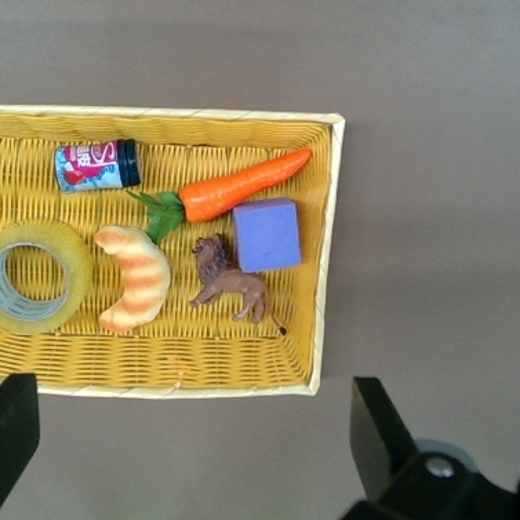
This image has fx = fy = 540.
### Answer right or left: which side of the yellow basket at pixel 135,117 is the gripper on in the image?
right

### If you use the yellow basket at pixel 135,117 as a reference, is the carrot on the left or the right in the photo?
right

